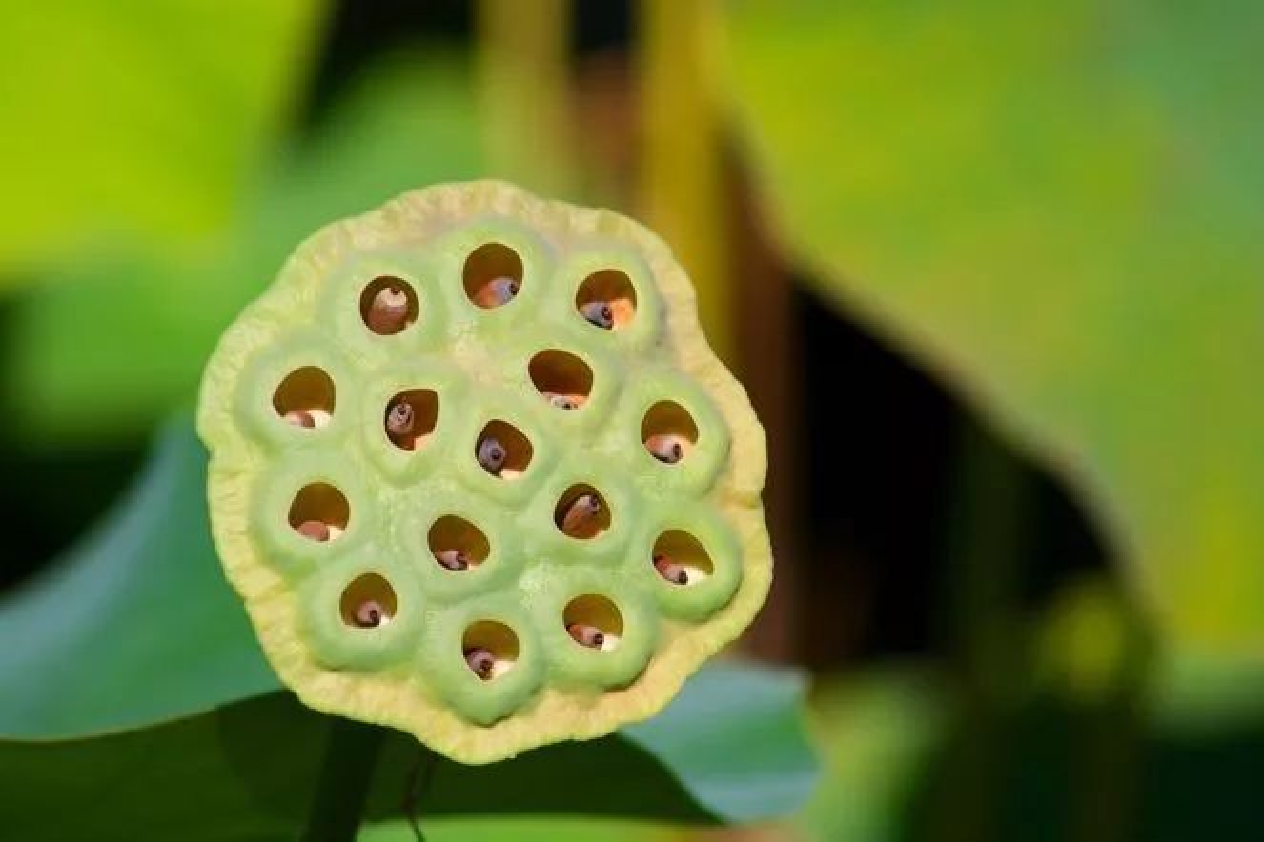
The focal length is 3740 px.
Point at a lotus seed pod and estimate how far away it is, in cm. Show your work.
Pixel: (485, 473)
Edges: (296, 250), (668, 696)
Size in pixels = √((668 - 296)² + (696 - 250)²) = 581 px
True size ≈ 9.8 cm
Depth = focal length · true size / size in pixels = 3740 · 9.8 / 581 = 63.1 cm
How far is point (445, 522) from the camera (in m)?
0.62
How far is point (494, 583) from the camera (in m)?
0.62
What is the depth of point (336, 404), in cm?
63.0
